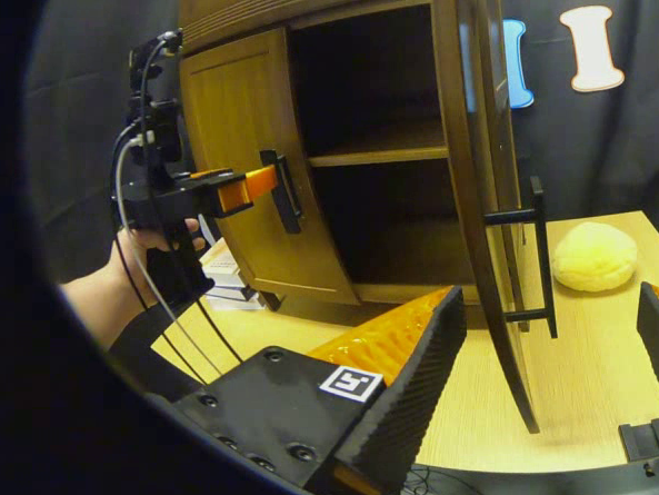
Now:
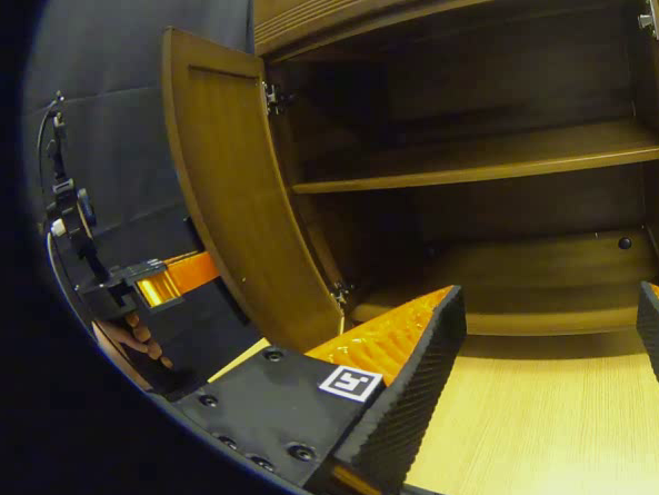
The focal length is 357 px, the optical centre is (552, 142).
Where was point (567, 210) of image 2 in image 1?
[442, 195]
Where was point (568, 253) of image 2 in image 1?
[438, 233]
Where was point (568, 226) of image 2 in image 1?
[443, 209]
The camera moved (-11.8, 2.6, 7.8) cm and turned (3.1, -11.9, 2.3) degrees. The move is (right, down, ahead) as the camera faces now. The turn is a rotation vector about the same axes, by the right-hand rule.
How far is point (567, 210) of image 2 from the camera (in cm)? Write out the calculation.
In image 1: (442, 195)
Lens distortion: too large to triangulate
Depth ~ 77.6 cm
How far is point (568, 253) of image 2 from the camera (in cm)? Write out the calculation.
In image 1: (438, 233)
Lens distortion: too large to triangulate
Depth ~ 69.2 cm
